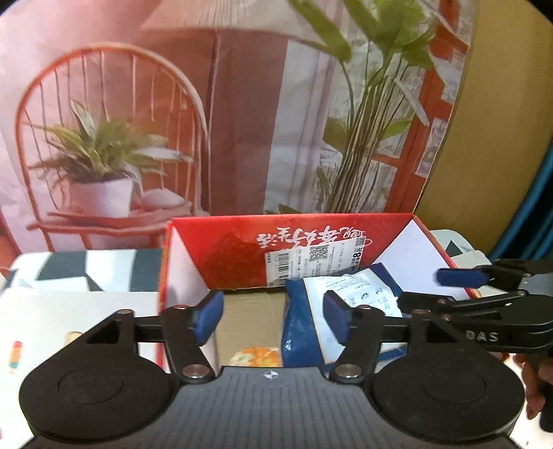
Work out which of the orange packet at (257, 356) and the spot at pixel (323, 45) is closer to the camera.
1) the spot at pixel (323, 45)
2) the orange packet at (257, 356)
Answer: 2
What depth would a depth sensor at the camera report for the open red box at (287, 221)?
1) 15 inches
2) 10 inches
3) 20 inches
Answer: 2
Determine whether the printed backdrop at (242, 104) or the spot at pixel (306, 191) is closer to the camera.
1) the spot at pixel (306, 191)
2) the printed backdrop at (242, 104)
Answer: 2
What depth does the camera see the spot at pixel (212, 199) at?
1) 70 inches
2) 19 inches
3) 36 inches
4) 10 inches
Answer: 2
